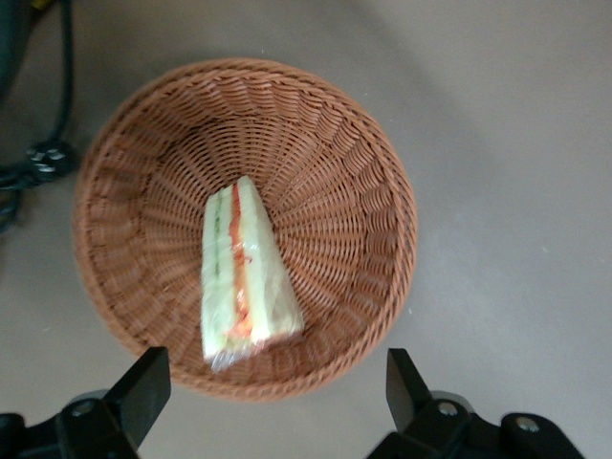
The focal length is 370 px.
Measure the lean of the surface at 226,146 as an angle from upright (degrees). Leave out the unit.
85

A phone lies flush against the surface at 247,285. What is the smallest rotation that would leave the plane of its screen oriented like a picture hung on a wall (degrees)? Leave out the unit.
45

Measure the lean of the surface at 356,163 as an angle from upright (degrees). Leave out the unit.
29

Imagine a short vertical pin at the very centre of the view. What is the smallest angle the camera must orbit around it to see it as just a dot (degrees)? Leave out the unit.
9

